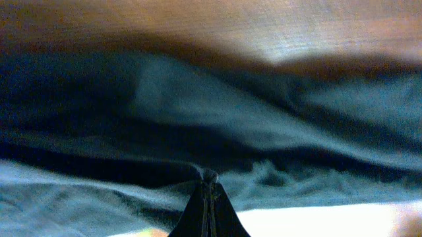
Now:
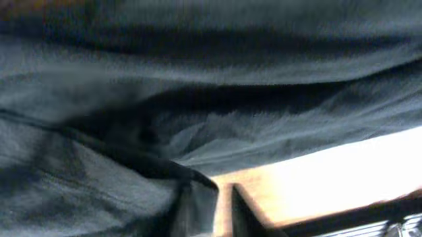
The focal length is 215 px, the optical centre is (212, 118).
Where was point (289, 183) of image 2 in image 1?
[310, 224]
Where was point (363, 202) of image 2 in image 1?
out of view
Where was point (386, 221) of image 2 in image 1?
out of view
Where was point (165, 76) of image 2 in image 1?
[311, 139]
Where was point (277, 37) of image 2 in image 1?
[385, 132]
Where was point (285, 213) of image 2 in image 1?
out of view
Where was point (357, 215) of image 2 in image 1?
out of view
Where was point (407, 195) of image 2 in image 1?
out of view
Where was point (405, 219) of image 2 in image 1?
out of view
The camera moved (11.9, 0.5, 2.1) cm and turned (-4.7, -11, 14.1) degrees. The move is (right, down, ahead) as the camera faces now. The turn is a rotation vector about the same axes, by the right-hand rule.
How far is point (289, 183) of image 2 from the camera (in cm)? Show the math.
Same point in image 1: (310, 224)
Lens distortion: small
Without the rotation = (310, 224) rotated by (4.7, 11, -14.1) degrees = (385, 180)
Disparity in x = 385 - 289 = 96 px
Pixels from centre = 385 - 212 = 173 px
Depth = (focal length · move right - pixels from centre · move ahead) / disparity = (215 · 11.9 - 173 · 2.1) / 96 = (2558.5 - 363.3) / 96 = 2195.2 / 96 = 22.9 cm
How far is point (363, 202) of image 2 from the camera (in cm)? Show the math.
Same point in image 1: out of view, so can't triangulate
Estimated depth ≈ 27.4 cm
